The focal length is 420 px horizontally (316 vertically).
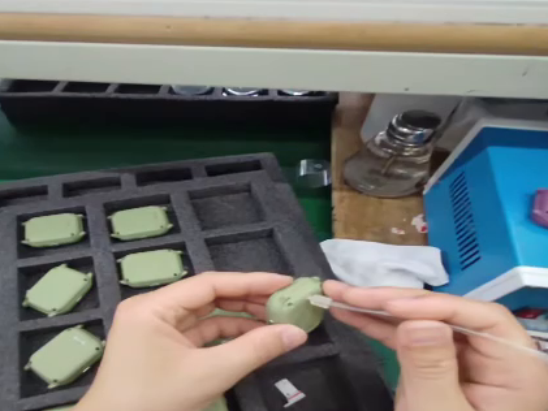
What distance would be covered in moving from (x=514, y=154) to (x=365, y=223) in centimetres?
13.4

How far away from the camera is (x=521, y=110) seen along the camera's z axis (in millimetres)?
551

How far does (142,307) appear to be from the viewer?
0.188 meters

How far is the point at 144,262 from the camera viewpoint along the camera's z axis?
31.2 cm

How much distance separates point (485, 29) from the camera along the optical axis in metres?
0.250

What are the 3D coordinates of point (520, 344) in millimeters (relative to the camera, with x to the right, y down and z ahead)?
(99, 76, 180)

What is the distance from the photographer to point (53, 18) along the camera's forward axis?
0.777 feet

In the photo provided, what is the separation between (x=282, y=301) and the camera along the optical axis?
8.25 inches

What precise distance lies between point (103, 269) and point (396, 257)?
23.9 centimetres

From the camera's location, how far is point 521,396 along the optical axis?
0.176 meters

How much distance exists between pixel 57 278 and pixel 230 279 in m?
0.167

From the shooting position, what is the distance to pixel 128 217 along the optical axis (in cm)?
34.3

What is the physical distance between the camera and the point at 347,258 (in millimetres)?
382

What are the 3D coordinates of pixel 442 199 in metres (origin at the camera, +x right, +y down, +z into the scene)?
(0.145, -0.004, 0.404)

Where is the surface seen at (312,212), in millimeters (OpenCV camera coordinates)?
(38, 11, 453)
